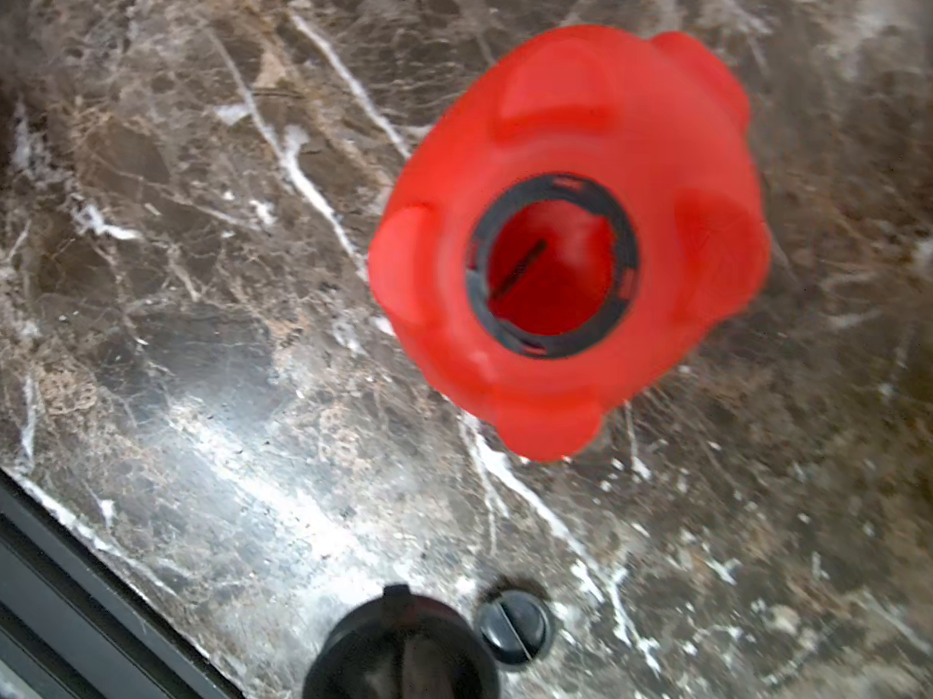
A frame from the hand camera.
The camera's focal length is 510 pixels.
(1) The red plastic piggy bank — how wide is it in reality? In centimeters, please. Round it. Answer in a sentence.
Solution: I'd put it at 11 centimetres.
(2) From where this photo was taken, how far away is the red plastic piggy bank? In centimeters, please. Round it. Tell me briefly.
Solution: 14 centimetres, roughly.
